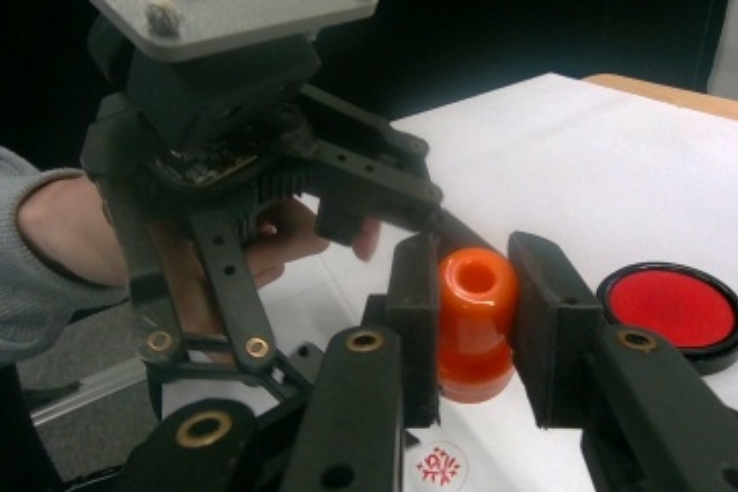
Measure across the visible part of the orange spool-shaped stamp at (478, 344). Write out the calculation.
Real size ≈ 3.3 cm
Opposite edges: (478, 249), (478, 400)
Size in the image = 400 - 249 = 151 px
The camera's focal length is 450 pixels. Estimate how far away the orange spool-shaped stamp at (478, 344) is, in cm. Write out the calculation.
Depth = focal length × real size / size in the image = 450 × 3.3 / 151 = 9.8 cm
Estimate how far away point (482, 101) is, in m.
0.54
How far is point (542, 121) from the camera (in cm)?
46.6
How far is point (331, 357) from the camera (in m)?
0.07
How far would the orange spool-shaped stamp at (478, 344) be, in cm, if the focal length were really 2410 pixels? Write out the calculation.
Depth = focal length × real size / size in the image = 2410 × 3.3 / 151 = 52.7 cm
